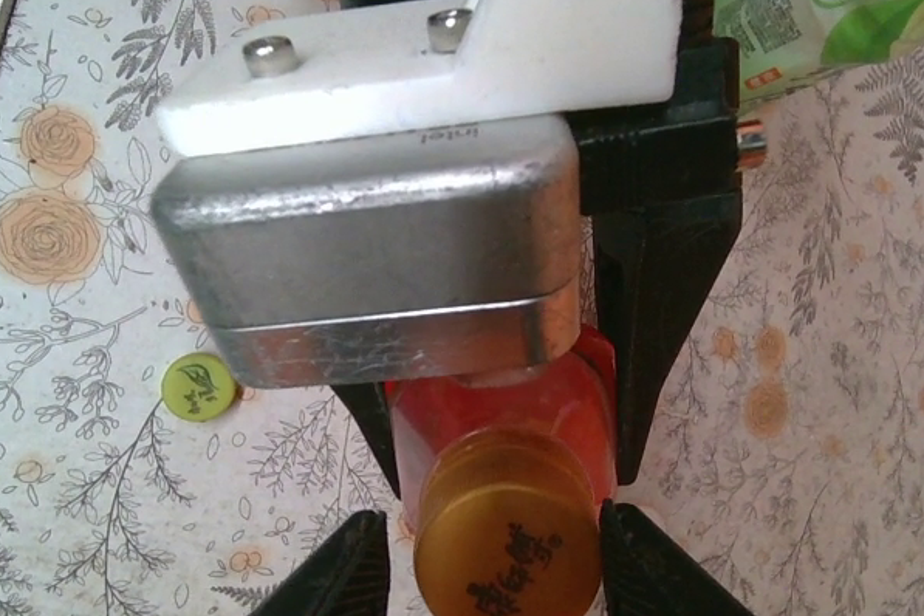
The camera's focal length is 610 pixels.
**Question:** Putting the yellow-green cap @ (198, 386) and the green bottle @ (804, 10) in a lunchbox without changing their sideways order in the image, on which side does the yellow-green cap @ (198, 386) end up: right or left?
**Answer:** left

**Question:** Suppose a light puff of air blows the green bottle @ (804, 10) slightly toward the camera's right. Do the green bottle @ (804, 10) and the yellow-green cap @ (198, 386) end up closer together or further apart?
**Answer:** further apart

